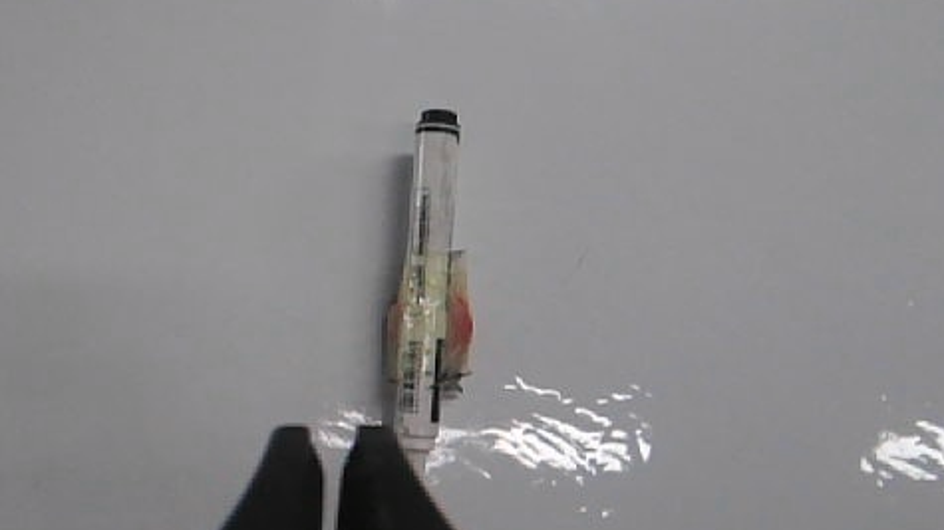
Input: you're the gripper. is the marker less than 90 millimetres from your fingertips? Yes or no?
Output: no
